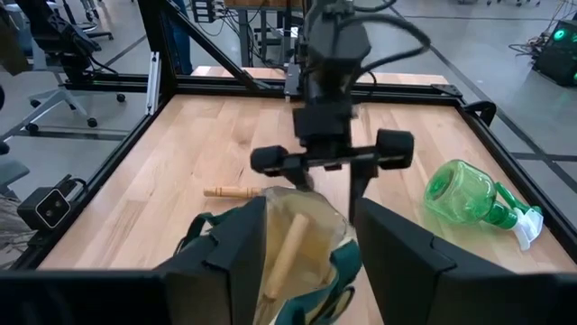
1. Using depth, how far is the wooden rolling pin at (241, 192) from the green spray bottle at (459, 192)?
Roughly 12.5 inches.
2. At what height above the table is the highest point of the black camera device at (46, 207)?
It reaches 2.2 inches.
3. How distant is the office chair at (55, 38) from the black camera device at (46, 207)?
Straight line: 19.0 inches.
